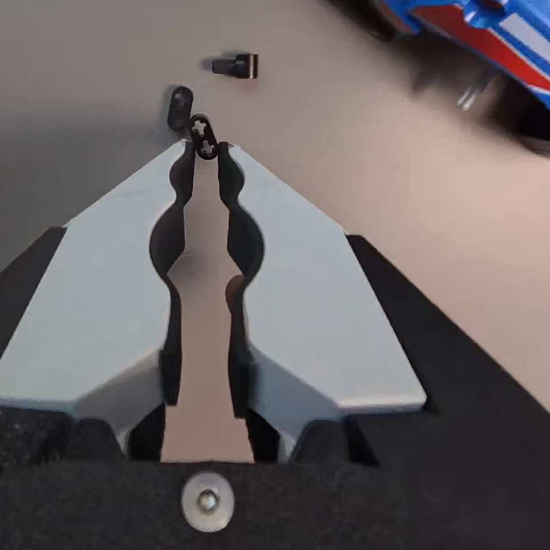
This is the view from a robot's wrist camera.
Q1. I need to know if the black pin at 234,65 is closer than 80 millimeters to the camera. Answer yes or no.
A1. no

Q2. What distance is the spot at pixel 478,224 from the camera at? A rough figure will do.
A2. The spot at pixel 478,224 has a depth from the camera of 179 millimeters.

Q3. Does the spot at pixel 403,342 or the spot at pixel 383,206 sit farther from the camera?
A3. Given the spot at pixel 403,342 and the spot at pixel 383,206, the farther one from the lens is the spot at pixel 383,206.

Q4. the spot at pixel 3,252 or the spot at pixel 20,270 nearer to camera
A4. Of the spot at pixel 3,252 and the spot at pixel 20,270, nearest the camera position is the spot at pixel 20,270.

